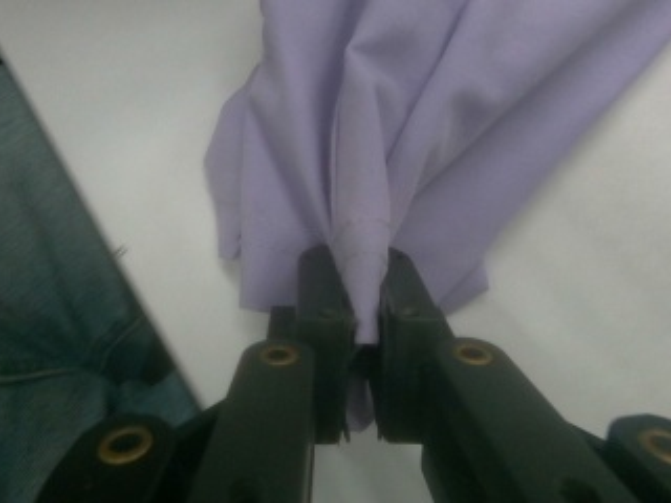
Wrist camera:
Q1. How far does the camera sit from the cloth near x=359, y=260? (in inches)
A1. 3.8 inches

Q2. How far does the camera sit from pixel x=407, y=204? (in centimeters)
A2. 10.9 centimeters

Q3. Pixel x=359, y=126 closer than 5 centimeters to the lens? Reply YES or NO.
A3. NO

